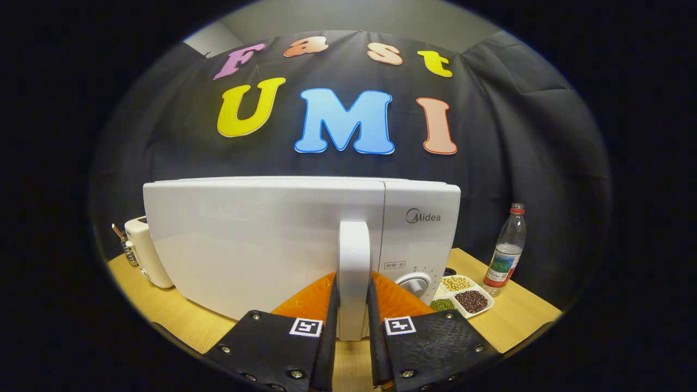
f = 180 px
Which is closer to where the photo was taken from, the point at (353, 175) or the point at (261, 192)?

the point at (261, 192)

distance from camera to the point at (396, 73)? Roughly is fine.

569 mm

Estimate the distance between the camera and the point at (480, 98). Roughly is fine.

561 mm

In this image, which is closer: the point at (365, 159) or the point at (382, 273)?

the point at (382, 273)

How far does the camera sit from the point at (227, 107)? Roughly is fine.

508 mm

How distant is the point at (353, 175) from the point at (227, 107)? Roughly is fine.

661 mm

